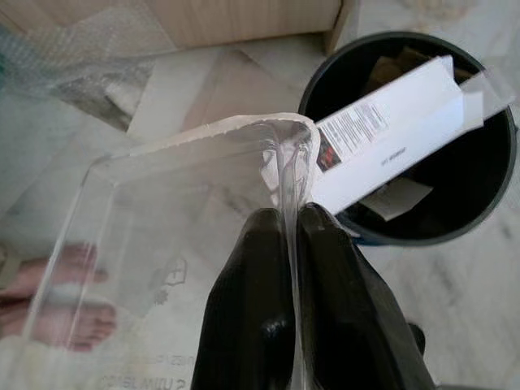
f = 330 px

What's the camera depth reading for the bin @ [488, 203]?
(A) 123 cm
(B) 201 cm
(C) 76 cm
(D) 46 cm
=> (D) 46 cm
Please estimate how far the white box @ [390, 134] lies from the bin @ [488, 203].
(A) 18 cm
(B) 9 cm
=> (A) 18 cm
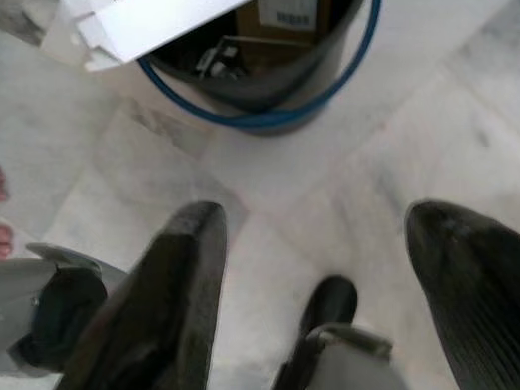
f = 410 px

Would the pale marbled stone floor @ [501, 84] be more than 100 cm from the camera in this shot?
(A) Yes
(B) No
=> (B) No
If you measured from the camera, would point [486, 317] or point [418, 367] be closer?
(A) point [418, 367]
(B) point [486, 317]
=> (B) point [486, 317]
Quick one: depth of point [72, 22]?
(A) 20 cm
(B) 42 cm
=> (B) 42 cm
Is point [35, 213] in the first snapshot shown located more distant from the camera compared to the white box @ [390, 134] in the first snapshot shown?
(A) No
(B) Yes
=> (B) Yes
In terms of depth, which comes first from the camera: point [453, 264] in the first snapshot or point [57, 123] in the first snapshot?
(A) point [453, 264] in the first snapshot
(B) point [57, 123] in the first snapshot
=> (A) point [453, 264] in the first snapshot
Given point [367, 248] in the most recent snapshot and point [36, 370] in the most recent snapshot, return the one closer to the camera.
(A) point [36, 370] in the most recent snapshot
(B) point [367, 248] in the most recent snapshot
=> (A) point [36, 370] in the most recent snapshot
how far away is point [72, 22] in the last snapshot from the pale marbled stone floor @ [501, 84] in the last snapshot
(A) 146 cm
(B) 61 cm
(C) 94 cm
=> (B) 61 cm
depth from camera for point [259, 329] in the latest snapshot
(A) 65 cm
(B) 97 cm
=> (A) 65 cm
